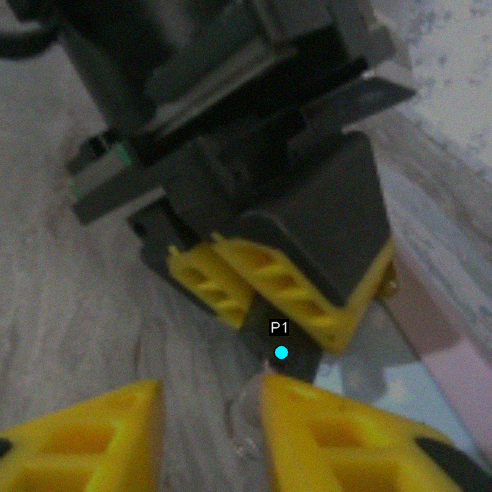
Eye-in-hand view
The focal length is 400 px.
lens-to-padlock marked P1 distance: 4.8in.
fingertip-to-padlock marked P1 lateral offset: 0.8in right.
